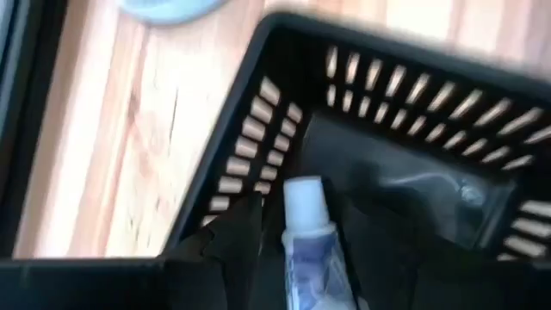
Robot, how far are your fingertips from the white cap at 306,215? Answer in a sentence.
The separation between the fingertips and the white cap at 306,215 measures 6 mm.

